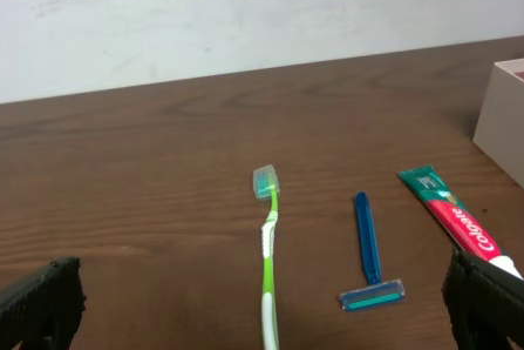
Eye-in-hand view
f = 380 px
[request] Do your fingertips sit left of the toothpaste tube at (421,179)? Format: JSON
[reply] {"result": true}
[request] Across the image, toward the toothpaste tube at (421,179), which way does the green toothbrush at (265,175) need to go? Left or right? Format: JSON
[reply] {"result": "right"}
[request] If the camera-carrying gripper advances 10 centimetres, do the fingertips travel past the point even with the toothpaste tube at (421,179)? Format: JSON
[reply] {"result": false}
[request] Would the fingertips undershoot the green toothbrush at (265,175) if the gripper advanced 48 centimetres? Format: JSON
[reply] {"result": false}
